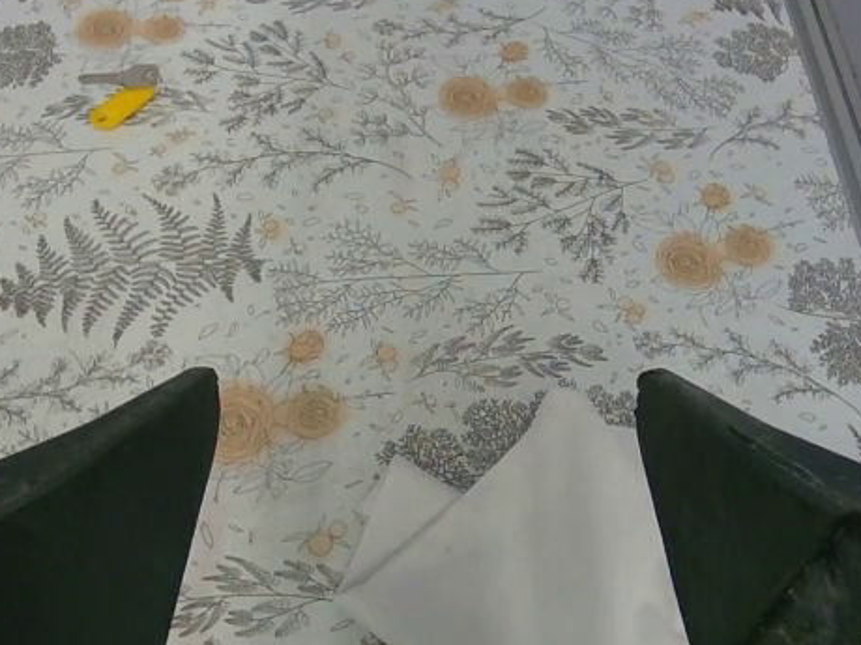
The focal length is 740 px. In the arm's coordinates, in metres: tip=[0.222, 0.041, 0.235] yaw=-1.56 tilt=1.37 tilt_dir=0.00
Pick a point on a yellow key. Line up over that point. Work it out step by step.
Yellow key: pixel (126, 101)
Going straight down, the gripper lands at: (415, 557)
Offset right in the image ~ -0.190 m
Offset up in the image ~ 0.283 m
Image right, in the arm's axes = (cos(yaw), sin(yaw)) = (cos(-1.56), sin(-1.56)) = (0.011, -1.000)
Image up, in the arm's axes = (-sin(yaw), cos(yaw)) = (1.000, 0.011)
Move = offset right * image right + offset up * image up = -0.190 * (0.011, -1.000) + 0.283 * (1.000, 0.011) = (0.281, 0.193) m
Target = tip + move = (0.222, 0.041) + (0.281, 0.193) = (0.503, 0.234) m
Length of the move = sqrt(0.281**2 + 0.193**2) = 0.341 m
Lined up before moving (within 0.02 m)? 0.341 >= 0.02, so no
